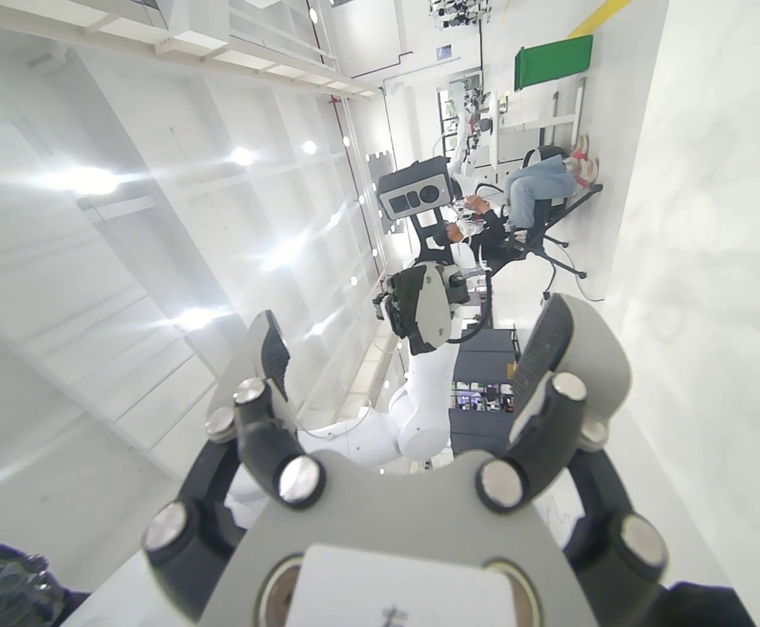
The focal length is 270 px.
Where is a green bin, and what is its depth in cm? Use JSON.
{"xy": [566, 57], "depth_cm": 179.7}
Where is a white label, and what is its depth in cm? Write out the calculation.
Pixel: (344, 586)
Edge pixels: (296, 585), (510, 585)
Span in the image = 510 - 296 = 214 px
Real span ≈ 3.6 cm
Distance = focal length * real span / span in the image = 270 * 3.6 / 214 = 4.5 cm
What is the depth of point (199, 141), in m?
3.291
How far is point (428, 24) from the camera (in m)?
4.607
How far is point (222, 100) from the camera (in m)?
3.544
